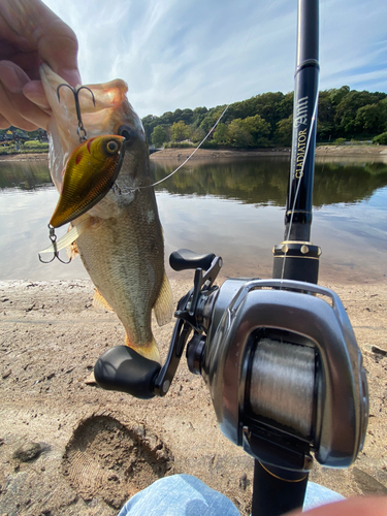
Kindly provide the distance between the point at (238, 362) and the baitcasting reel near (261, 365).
9 mm.
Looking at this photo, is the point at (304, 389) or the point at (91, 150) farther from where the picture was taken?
The point at (91, 150).
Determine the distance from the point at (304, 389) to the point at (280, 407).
11 mm.
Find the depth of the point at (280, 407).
109 mm.
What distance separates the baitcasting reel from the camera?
112 mm.
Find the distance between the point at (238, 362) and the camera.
110 mm.
